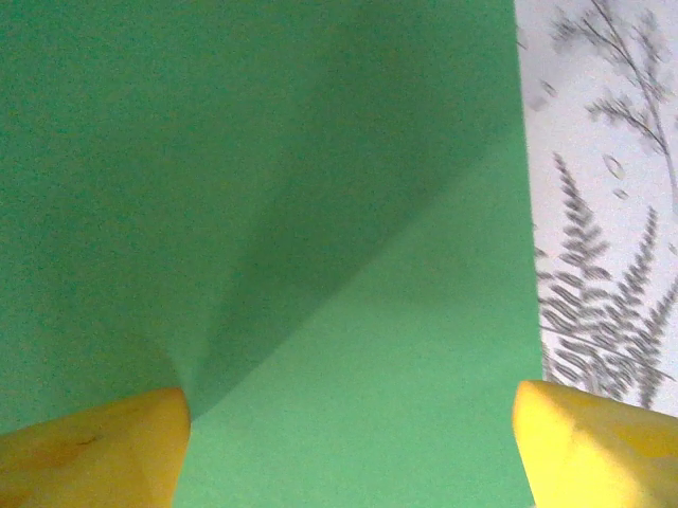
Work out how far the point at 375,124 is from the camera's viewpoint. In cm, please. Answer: about 10.2 centimetres
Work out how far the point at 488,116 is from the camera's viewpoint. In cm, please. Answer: about 11.1 centimetres
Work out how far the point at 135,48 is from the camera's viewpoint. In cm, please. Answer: about 8.5 centimetres
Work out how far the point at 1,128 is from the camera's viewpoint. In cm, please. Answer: about 8.0 centimetres
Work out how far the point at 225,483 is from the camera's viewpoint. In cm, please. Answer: about 10.0 centimetres
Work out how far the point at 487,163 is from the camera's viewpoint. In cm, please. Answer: about 11.3 centimetres
